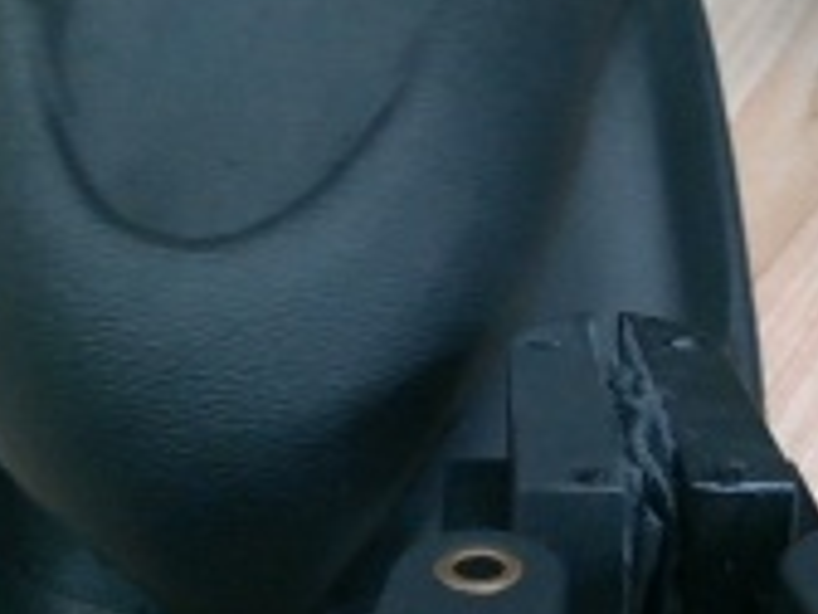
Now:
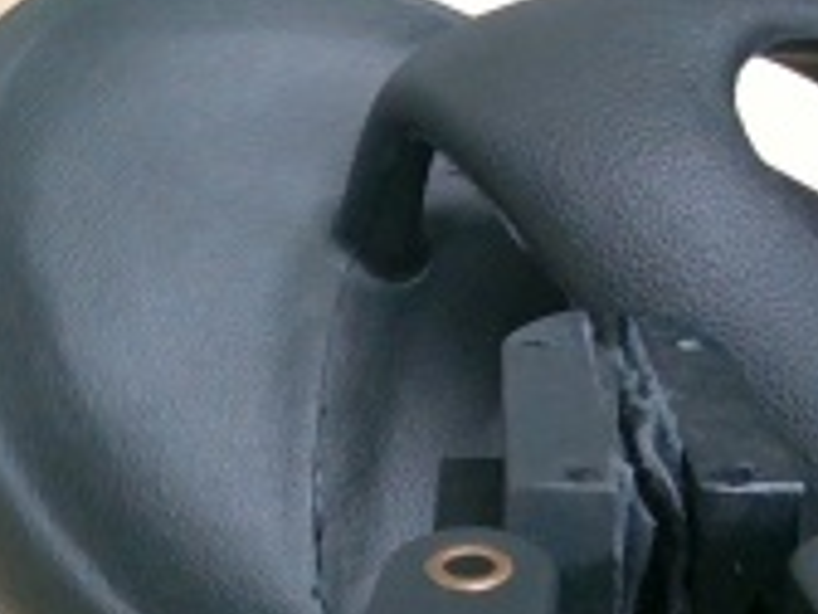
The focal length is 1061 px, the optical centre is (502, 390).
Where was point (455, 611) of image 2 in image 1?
on the gripper
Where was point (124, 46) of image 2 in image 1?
out of view
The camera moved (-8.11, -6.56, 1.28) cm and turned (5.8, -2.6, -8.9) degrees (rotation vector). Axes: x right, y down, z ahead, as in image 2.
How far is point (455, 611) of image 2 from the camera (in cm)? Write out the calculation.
Match in image 1: it moves with the camera, so can't triangulate
Estimated depth ≈ 6.7 cm
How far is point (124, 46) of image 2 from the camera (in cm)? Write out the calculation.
Match in image 1: out of view, so can't triangulate
Estimated depth ≈ 14.5 cm
